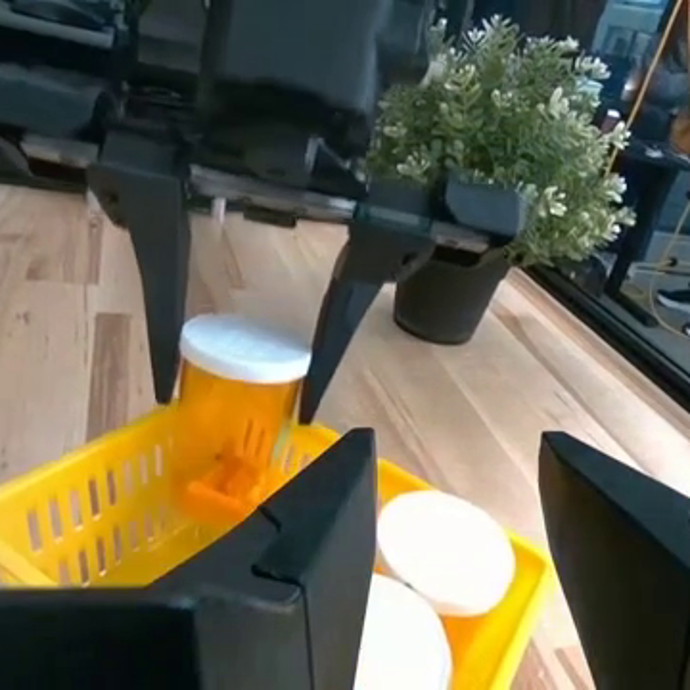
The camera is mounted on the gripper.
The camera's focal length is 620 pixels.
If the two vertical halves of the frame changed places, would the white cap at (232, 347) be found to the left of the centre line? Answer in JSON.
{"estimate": "no"}
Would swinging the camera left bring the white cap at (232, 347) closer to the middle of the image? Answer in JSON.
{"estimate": "yes"}
